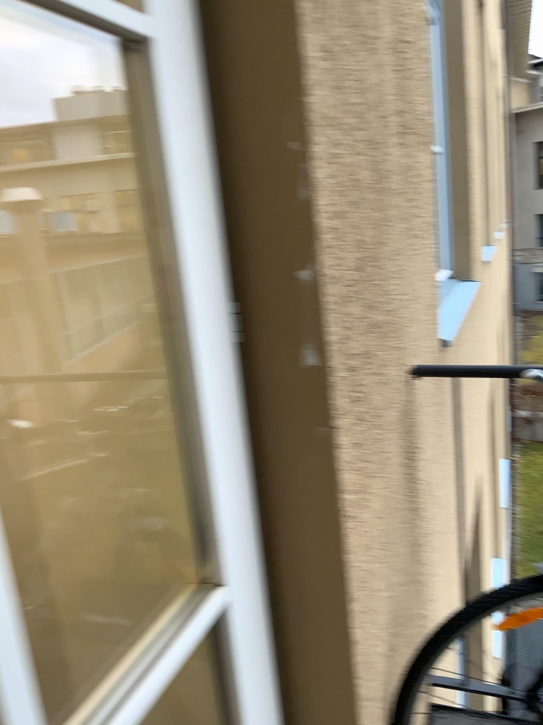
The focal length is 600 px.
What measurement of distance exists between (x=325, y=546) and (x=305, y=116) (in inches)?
27.2

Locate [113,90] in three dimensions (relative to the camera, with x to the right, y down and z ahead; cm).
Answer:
(-28, -47, 107)

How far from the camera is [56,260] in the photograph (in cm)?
120

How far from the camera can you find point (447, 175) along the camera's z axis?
3.79m

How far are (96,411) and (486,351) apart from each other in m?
3.27

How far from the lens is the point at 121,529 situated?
1299 mm

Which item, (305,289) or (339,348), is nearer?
(305,289)

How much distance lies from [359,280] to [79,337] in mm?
576

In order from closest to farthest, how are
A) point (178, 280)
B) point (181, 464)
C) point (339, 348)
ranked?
point (178, 280) < point (181, 464) < point (339, 348)

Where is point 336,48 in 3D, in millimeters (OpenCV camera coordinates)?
(120, -556, 1095)

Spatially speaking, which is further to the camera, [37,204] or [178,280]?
[37,204]

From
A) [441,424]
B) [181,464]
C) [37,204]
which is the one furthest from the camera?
[441,424]

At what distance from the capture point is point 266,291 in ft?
3.10

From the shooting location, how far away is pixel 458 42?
3.77 meters

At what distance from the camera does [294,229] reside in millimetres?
917

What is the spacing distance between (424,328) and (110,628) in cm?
132

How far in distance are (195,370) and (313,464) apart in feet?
0.91

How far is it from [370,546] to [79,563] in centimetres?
68

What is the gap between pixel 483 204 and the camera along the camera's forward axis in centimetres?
403

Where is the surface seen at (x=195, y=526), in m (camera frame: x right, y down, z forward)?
(-0.11, 0.26, 0.90)

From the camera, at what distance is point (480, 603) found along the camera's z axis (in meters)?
1.23

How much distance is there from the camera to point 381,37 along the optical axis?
1377 mm

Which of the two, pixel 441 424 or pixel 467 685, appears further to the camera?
pixel 441 424
